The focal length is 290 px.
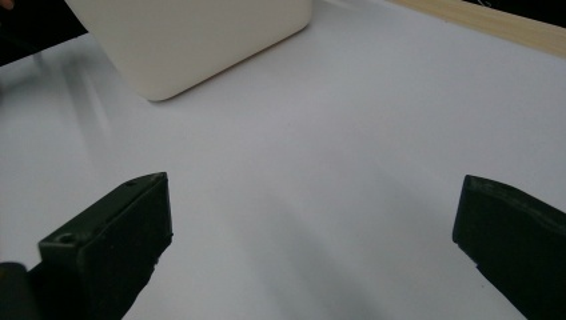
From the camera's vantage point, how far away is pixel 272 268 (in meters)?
0.192

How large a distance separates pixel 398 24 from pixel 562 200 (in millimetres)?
257

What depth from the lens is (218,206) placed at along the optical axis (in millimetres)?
229

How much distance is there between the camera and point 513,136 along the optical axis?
0.752ft

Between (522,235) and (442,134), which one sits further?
(442,134)

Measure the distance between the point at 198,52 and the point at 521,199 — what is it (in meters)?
0.303

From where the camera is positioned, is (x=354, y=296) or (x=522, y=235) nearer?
(x=522, y=235)

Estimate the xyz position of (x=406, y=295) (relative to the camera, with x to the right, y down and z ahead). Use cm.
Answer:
(7.4, 7.9, 17.0)

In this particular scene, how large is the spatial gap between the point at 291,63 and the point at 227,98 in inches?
3.39

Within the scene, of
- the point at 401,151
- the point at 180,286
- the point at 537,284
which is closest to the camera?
the point at 537,284

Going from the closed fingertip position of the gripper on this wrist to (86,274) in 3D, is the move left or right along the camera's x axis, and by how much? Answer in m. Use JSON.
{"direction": "left", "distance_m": 0.045}

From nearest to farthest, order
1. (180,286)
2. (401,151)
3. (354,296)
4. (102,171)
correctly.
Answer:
(354,296)
(180,286)
(401,151)
(102,171)

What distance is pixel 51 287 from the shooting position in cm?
5.2

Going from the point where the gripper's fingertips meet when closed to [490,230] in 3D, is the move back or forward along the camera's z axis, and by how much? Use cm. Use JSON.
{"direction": "back", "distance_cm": 3.9}

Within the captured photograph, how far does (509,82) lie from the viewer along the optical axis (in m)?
0.268

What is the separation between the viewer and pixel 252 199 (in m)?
0.228

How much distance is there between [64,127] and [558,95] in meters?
0.492

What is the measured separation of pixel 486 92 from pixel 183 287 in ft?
0.990

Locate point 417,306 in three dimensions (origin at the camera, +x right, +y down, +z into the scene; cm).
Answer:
(7.8, 8.4, 16.6)

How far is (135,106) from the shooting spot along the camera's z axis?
1.082 ft

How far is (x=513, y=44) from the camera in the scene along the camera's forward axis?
301 millimetres

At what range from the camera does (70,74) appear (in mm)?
397

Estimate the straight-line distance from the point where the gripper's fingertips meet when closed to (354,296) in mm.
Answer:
102

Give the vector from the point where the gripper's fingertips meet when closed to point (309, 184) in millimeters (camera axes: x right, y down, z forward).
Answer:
(12, 11, 116)

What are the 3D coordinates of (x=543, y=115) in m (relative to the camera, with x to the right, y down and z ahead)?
(0.218, -0.038, 0.239)

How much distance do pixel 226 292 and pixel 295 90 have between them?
20.5 cm

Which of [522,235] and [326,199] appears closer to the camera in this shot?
[522,235]
